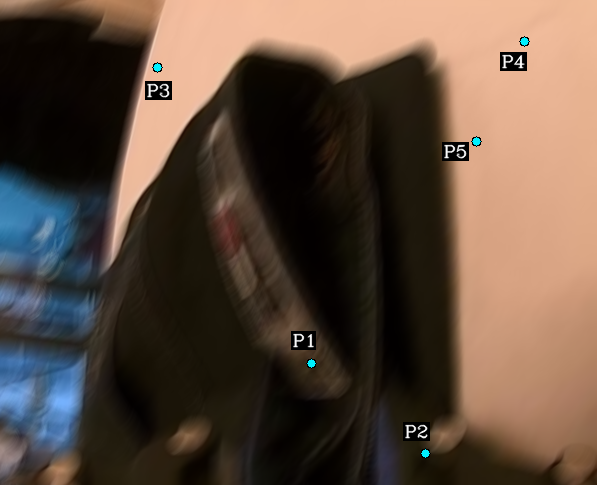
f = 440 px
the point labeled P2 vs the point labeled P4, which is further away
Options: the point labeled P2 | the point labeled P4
the point labeled P4
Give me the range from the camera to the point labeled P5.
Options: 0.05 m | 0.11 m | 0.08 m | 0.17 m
0.11 m
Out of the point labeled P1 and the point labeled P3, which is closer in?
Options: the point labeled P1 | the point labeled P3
the point labeled P1
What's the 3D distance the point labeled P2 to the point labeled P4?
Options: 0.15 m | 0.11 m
0.11 m
